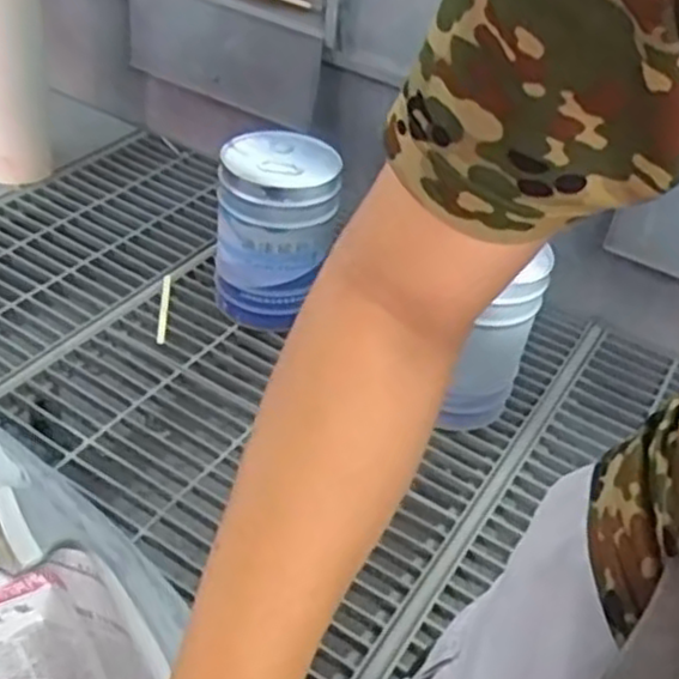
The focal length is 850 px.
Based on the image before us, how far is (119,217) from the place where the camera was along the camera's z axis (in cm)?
223.6

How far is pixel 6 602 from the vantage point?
0.555 m

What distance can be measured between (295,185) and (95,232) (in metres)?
0.653

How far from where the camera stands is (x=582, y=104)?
0.296 meters

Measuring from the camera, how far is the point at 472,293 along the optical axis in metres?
0.383

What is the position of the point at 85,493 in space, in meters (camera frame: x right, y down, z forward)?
(-0.473, 0.287, 1.580)

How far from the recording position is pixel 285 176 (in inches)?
69.98

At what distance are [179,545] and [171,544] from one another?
0.64 inches

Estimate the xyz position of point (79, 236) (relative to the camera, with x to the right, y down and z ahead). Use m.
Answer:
(-0.666, -0.265, 2.147)

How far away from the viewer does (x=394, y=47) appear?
185.7 cm

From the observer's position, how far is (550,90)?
0.967ft

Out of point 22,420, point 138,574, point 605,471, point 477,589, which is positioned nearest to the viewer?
point 605,471

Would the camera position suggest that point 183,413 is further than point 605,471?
Yes

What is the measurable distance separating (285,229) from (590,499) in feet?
4.188

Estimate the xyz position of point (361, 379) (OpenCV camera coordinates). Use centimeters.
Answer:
(1.0, 1.8, 39.0)

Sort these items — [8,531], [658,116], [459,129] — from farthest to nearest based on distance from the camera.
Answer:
[8,531] → [459,129] → [658,116]

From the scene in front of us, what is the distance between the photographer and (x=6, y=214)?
2174mm

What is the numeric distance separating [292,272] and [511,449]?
58.6 cm

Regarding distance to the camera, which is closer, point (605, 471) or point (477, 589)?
point (605, 471)

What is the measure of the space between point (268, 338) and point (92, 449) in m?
0.489

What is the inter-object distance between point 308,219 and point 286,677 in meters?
1.451

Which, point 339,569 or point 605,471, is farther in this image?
point 605,471

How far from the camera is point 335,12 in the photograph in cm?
201.7
